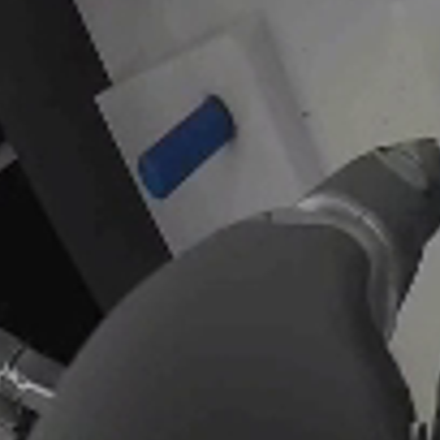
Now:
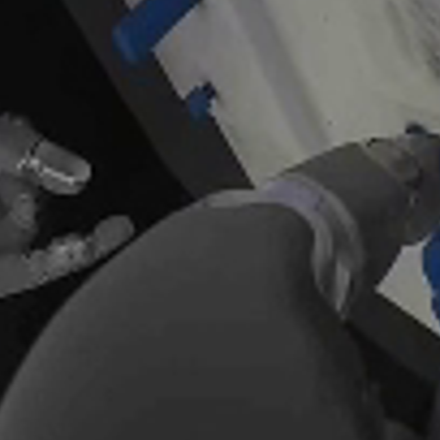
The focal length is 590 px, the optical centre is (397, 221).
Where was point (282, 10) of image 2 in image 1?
[332, 133]
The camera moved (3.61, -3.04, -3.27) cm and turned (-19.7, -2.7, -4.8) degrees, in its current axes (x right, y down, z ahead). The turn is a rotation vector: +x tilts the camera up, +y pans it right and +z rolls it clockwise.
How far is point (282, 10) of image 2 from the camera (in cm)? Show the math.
Same point in image 1: (332, 133)
Lens distortion: too large to triangulate
Estimated depth ≈ 22.3 cm
